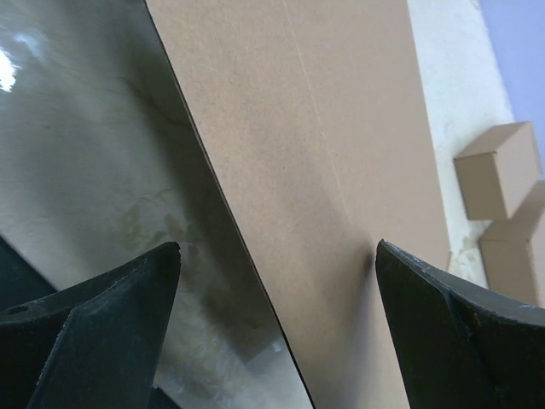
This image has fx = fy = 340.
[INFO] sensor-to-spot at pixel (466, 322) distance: 0.075 m.
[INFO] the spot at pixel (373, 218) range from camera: 0.170 m.
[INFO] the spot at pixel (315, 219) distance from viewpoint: 0.136 m.
